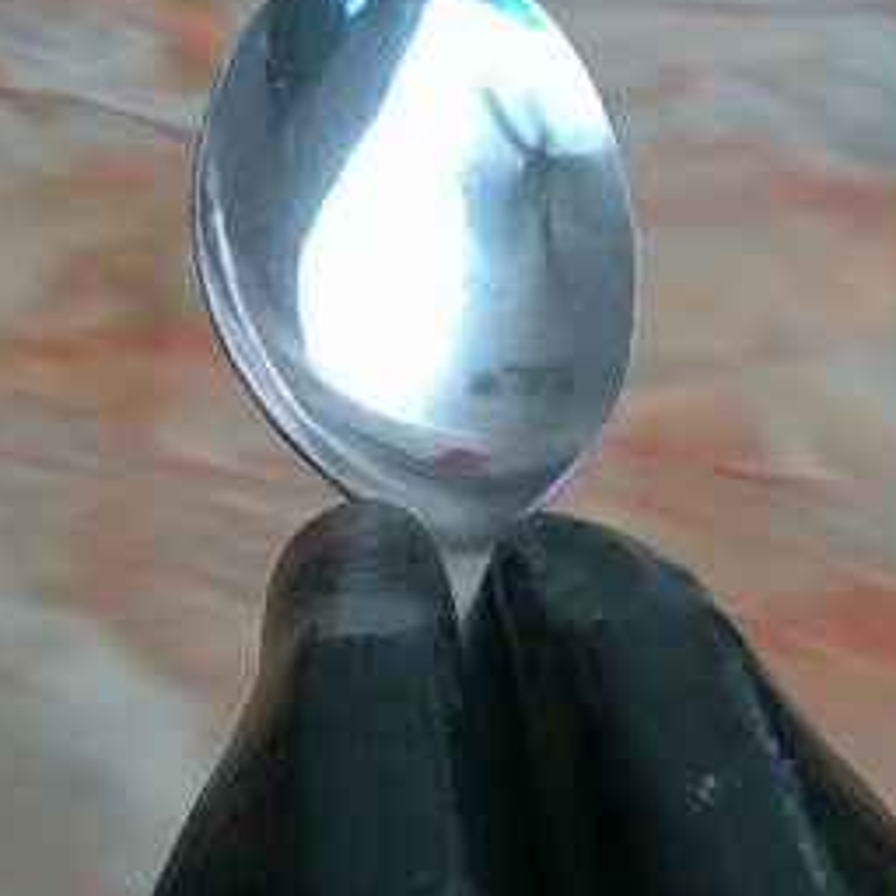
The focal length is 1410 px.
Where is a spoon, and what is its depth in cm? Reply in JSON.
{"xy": [418, 278], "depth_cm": 12.2}
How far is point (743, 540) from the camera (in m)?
0.263
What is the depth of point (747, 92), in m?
0.512
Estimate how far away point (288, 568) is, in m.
0.092
